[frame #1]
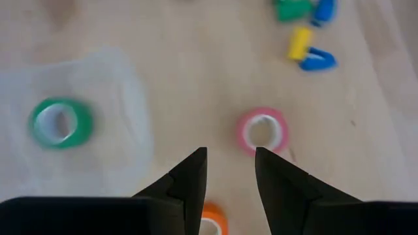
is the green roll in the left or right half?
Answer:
left
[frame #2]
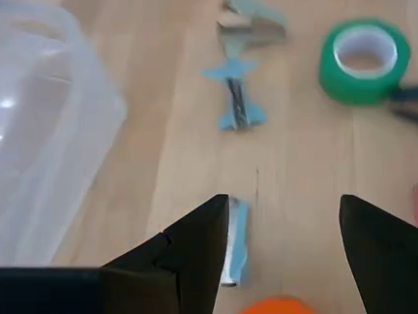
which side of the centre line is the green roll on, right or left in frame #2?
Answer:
right
